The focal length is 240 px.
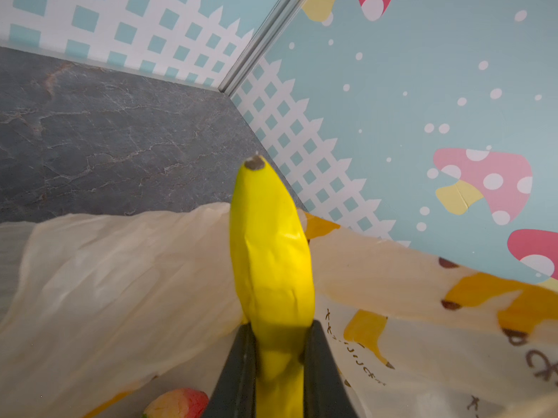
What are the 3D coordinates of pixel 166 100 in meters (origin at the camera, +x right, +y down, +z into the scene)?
(-0.209, -0.190, 0.439)

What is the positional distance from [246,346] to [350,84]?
1.968 feet

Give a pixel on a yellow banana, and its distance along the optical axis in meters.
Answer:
[269,254], 0.075 meters

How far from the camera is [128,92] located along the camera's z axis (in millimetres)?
377

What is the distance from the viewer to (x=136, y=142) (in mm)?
340

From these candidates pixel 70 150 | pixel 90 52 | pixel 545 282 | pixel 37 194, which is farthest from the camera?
pixel 545 282

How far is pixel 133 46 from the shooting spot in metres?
0.42

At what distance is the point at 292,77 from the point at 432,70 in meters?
0.31

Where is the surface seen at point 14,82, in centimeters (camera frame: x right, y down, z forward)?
(-29.3, -13.0, 26.0)

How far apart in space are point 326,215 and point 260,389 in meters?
0.60

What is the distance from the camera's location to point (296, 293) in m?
0.08

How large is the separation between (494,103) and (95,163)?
68.0 centimetres

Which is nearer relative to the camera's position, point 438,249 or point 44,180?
point 44,180

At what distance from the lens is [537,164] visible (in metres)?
0.46

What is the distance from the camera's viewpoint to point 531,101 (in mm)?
438

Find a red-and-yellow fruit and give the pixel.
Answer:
(177, 405)

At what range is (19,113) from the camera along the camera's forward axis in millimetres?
248

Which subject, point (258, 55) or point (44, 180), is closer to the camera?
point (44, 180)

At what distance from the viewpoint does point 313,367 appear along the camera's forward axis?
7.3 cm
